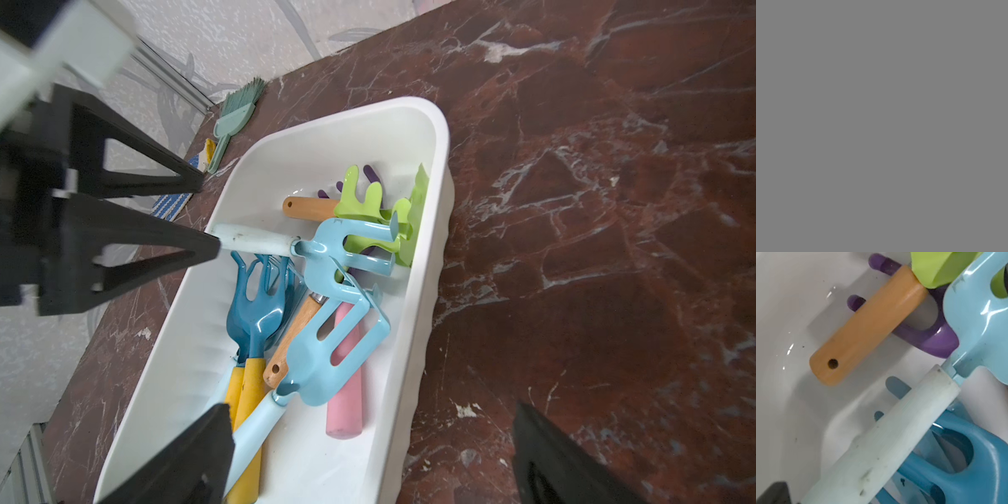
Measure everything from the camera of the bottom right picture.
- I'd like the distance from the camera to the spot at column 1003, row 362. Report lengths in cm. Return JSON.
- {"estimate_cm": 16.3}
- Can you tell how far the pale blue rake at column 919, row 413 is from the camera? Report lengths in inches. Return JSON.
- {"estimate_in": 6.1}
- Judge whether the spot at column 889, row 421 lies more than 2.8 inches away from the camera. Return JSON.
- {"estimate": true}
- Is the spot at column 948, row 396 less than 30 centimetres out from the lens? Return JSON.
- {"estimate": true}
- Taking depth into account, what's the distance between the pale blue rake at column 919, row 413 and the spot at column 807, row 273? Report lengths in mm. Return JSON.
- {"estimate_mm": 98}
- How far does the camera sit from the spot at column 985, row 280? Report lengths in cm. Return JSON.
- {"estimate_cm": 15.0}
